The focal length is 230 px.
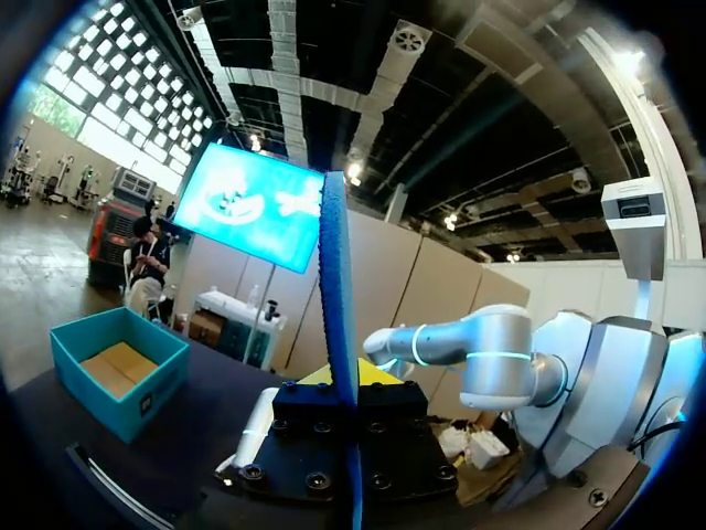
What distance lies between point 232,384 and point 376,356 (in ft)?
1.72

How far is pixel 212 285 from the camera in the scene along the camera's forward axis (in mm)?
2047

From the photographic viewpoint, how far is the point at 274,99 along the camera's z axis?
473.8 cm

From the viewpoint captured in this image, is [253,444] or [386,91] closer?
[253,444]

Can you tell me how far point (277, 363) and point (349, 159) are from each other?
596.7 centimetres

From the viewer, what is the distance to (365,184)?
7.21m

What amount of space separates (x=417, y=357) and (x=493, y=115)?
4.71 metres

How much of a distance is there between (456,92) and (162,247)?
17.091 feet

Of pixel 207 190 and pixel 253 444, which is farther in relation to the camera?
pixel 207 190

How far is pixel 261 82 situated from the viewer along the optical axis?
12.276 ft

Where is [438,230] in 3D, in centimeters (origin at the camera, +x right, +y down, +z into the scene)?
(291.7, -134.4, 735.2)

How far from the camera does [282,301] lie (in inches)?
84.04

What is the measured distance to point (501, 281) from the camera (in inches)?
86.26

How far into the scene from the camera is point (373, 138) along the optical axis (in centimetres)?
509.5

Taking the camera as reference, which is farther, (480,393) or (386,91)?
(386,91)

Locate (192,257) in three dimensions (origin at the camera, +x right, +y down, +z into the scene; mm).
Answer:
(-1641, -130, 2010)

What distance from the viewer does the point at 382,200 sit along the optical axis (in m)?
7.34
